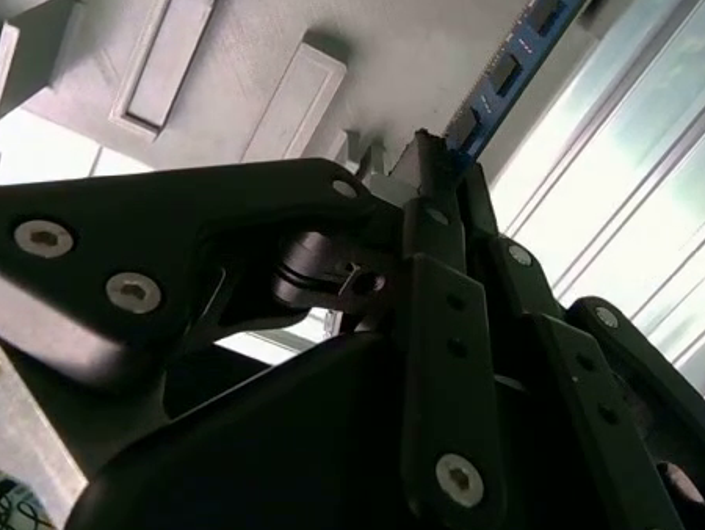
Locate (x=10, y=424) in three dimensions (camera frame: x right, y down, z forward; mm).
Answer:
(-40, 19, 77)

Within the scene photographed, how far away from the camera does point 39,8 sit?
0.188 m

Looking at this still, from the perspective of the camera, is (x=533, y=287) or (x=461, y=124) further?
(x=461, y=124)

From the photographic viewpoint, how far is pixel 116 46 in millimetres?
213

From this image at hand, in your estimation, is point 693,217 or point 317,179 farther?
point 693,217

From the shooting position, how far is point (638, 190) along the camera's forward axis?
0.251 meters

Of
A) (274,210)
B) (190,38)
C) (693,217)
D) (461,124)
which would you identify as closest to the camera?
(274,210)

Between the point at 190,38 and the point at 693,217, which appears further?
the point at 693,217

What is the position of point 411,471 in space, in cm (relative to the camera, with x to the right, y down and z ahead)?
(0.6, 2.2, 6.6)

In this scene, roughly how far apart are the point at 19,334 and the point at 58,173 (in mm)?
196

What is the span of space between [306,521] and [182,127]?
7.50 inches

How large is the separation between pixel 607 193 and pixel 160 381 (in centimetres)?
22.1

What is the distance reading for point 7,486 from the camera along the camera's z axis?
145.1 cm

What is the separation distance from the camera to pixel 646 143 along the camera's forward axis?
9.39 inches

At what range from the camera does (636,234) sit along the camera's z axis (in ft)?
0.862

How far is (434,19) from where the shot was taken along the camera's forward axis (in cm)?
20.7

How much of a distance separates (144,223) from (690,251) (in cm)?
25.6

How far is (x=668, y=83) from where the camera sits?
8.84 inches

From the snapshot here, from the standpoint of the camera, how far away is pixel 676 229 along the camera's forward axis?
0.858 feet

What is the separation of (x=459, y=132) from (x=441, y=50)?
2.59 inches

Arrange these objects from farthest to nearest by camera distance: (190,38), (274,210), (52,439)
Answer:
1. (190,38)
2. (274,210)
3. (52,439)

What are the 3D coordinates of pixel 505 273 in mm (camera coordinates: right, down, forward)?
(30, 2, 119)
